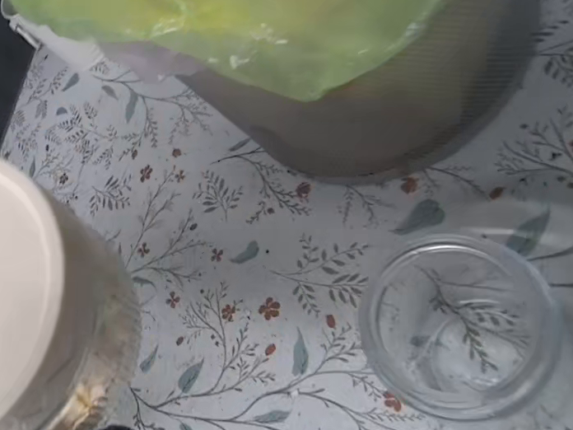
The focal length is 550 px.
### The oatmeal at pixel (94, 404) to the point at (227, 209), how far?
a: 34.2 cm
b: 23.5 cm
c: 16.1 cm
a

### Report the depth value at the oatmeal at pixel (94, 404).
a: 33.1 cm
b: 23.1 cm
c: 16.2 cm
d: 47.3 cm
c

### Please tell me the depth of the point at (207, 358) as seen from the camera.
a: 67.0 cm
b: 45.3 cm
b

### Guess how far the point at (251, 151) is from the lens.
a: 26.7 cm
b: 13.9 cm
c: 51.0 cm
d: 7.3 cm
c

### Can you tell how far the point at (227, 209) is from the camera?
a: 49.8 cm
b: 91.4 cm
a

